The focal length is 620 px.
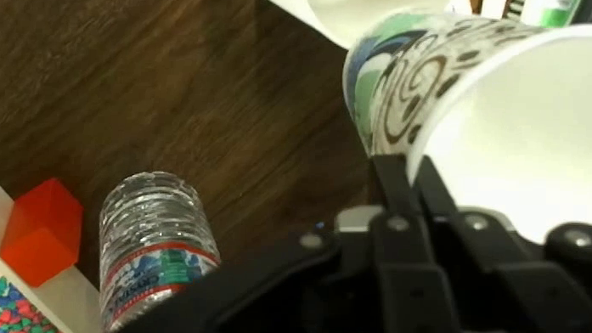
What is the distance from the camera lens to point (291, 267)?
0.113 metres

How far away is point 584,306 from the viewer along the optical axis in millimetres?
96

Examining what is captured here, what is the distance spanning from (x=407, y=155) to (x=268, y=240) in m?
0.299

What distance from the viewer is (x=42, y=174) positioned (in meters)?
0.384

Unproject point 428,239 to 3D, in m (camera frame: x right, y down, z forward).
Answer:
(0.026, 0.014, 0.125)

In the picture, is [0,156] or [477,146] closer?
[477,146]

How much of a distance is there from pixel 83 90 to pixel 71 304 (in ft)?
0.428

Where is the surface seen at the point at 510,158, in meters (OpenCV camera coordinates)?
(0.076, -0.003, 0.221)

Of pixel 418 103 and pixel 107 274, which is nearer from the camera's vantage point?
pixel 418 103

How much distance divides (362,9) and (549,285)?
0.275 metres

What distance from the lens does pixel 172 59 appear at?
373 millimetres

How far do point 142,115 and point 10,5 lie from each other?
96 millimetres

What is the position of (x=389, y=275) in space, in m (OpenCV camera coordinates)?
(0.015, 0.018, 0.104)

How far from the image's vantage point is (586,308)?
96 mm

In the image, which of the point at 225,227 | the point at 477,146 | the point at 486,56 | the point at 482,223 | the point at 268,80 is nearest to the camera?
the point at 482,223

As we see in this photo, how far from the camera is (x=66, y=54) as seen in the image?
355 mm

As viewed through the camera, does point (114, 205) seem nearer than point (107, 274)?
No

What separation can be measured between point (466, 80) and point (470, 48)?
0.017 m

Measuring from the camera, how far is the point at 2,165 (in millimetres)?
375

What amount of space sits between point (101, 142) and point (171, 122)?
0.044 m

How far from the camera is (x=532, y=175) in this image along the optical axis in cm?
21.5

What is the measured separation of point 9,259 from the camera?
1.106 ft

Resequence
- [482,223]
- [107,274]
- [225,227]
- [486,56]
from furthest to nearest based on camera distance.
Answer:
1. [225,227]
2. [107,274]
3. [486,56]
4. [482,223]
